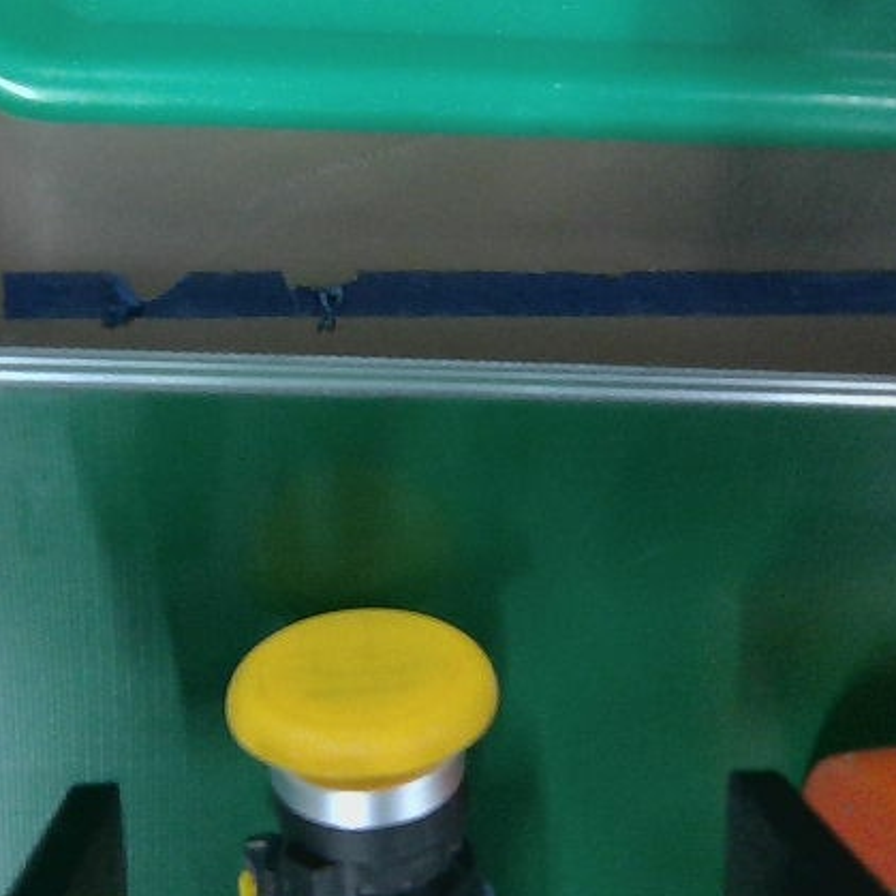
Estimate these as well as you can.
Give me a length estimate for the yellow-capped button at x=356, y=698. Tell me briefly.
It's 4.0 centimetres long.
